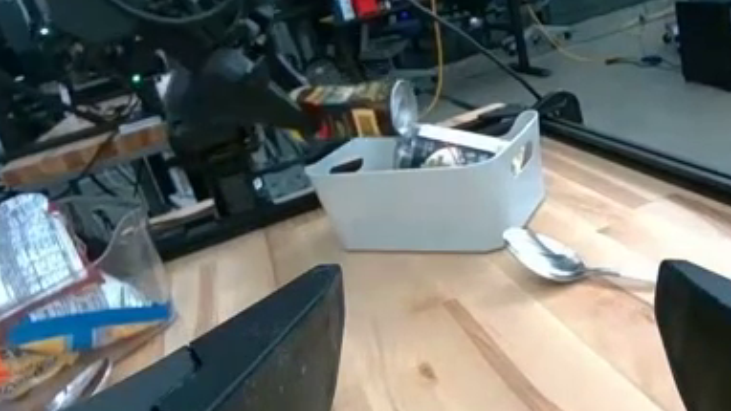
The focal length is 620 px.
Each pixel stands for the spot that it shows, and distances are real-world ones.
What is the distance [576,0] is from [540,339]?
5037 millimetres

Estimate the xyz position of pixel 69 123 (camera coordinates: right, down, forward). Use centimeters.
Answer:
(-94.6, -26.9, 216.2)

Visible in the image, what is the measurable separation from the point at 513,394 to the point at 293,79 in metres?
0.35

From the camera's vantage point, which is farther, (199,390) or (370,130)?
(370,130)

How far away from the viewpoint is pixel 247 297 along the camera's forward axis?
23.05 inches

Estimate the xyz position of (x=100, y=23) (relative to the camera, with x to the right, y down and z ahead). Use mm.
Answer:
(-176, -123, 443)

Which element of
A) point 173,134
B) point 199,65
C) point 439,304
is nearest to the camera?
point 439,304

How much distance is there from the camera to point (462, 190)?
0.49m

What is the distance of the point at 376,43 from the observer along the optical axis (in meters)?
4.85

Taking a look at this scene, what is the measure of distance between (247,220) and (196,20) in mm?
294

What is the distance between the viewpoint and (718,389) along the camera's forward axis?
0.276 ft

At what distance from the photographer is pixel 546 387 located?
352 mm

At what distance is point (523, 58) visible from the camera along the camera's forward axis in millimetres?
4780

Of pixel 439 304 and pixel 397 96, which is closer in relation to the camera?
pixel 439 304

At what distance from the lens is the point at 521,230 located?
49.0cm

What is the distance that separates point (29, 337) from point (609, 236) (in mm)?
457

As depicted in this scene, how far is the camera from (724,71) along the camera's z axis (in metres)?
3.14

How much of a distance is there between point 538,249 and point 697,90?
353.4cm

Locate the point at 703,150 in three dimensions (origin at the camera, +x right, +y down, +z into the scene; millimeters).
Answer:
(1547, -254, 2663)

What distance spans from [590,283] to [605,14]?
16.692 feet

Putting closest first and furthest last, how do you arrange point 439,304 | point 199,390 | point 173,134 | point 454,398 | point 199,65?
point 199,390 < point 454,398 < point 439,304 < point 199,65 < point 173,134

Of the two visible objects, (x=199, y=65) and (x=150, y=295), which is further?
(x=150, y=295)

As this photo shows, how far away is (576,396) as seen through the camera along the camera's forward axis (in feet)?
1.10
